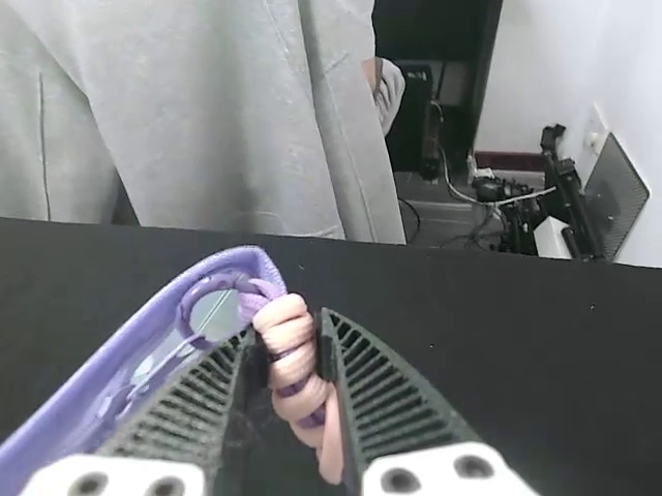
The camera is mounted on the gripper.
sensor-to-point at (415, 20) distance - 111cm
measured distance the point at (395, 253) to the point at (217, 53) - 28cm
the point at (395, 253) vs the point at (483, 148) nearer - the point at (395, 253)
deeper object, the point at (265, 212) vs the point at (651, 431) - the point at (265, 212)
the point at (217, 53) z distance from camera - 49cm
